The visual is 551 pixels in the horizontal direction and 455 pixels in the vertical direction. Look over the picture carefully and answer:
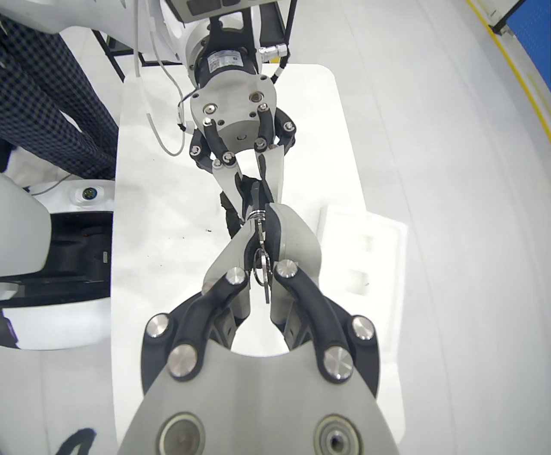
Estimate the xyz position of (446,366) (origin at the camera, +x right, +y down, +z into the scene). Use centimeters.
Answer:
(96.2, 78.2, 98.9)

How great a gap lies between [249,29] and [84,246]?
2.872 ft

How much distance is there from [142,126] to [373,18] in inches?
87.21

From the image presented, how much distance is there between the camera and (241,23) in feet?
0.55

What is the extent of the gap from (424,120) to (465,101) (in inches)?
21.33

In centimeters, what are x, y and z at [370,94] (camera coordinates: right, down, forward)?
(73.7, -88.8, 139.4)

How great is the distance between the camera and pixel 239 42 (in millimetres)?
181

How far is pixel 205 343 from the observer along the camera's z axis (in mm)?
63

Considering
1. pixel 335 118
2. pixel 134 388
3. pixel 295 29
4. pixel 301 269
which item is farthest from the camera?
pixel 295 29

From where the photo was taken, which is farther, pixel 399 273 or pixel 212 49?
pixel 399 273

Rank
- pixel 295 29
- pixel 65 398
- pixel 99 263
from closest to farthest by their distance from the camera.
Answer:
pixel 99 263 → pixel 65 398 → pixel 295 29

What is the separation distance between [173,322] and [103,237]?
2.847 ft

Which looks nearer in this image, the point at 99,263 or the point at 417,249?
the point at 99,263

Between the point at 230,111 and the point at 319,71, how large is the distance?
59.7cm

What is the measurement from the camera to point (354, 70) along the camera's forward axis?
4.695 feet

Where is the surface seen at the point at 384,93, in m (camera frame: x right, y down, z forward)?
(0.847, -0.910, 1.409)

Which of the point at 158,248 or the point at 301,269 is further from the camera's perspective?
the point at 158,248

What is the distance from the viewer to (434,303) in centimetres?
107.0

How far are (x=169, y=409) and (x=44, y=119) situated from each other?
894mm

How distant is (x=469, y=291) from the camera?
1.10 metres

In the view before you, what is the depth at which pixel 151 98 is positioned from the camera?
20.94 inches

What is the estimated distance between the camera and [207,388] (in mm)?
54

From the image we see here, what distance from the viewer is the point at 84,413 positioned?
2.706 ft
